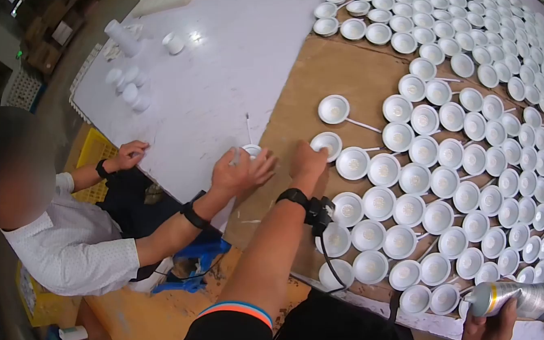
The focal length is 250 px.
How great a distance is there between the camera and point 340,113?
0.551 metres

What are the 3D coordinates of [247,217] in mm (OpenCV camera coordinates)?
(-59, 110, 576)

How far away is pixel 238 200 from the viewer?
59.7cm

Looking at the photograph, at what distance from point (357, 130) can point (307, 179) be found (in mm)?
212

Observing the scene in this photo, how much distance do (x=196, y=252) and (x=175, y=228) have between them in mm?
590

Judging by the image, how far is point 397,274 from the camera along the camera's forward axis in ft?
1.461

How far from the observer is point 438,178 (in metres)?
0.466

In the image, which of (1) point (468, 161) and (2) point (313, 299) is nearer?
(1) point (468, 161)

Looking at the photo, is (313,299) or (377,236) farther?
(313,299)

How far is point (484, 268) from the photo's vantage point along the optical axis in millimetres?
375

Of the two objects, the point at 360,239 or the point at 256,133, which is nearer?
the point at 360,239

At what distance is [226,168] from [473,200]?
554 mm

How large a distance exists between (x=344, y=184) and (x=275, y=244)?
27.8cm

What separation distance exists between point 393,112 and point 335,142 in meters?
0.159

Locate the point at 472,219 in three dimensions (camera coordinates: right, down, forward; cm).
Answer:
(44.4, 12.3, 41.7)

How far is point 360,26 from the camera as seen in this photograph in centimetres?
58.0

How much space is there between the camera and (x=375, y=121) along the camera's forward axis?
54.7 centimetres

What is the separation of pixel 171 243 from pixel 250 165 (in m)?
0.244

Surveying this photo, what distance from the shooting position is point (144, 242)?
1.611 ft

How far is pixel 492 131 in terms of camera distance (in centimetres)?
43.7

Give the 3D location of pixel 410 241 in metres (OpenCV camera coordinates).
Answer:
(0.281, 0.154, 0.445)
